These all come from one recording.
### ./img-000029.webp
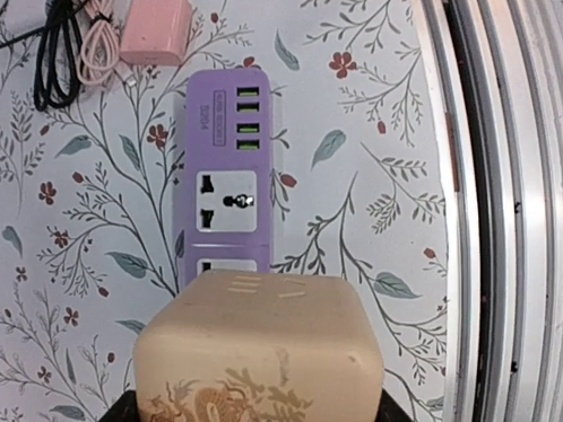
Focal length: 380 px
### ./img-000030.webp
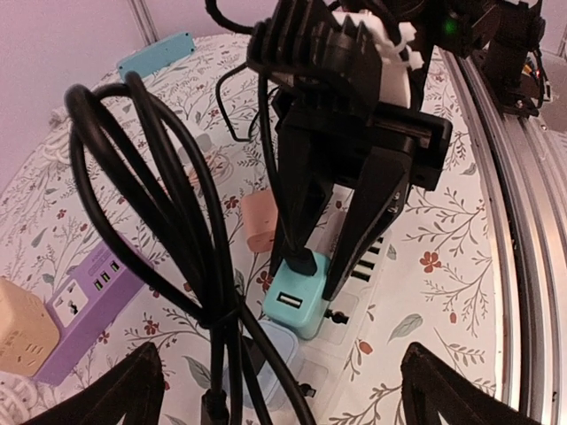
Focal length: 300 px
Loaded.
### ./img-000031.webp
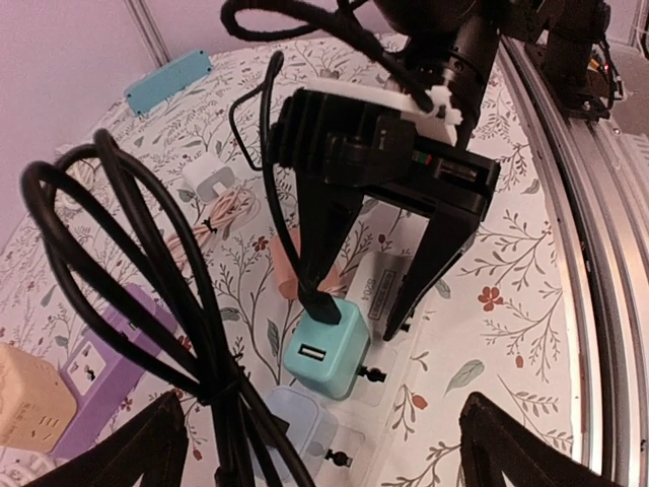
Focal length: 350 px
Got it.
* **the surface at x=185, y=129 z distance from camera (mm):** 438
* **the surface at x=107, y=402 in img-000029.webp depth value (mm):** 245
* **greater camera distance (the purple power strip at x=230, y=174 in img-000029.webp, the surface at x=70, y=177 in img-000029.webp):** surface at x=70, y=177 in img-000029.webp
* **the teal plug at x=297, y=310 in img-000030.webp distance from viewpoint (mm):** 139
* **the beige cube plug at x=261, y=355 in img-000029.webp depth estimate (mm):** 73
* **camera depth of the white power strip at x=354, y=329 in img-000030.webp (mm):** 196
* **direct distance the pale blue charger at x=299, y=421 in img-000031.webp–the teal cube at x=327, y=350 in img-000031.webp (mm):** 34
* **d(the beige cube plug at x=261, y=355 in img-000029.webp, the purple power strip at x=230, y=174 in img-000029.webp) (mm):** 150
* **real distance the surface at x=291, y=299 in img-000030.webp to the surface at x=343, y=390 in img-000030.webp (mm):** 91
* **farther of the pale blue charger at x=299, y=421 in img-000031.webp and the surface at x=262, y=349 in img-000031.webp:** surface at x=262, y=349 in img-000031.webp
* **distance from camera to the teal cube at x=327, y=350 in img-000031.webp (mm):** 143
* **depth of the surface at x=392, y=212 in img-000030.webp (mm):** 164
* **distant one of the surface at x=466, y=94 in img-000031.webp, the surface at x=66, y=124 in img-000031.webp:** surface at x=66, y=124 in img-000031.webp
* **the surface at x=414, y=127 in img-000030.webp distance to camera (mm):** 138
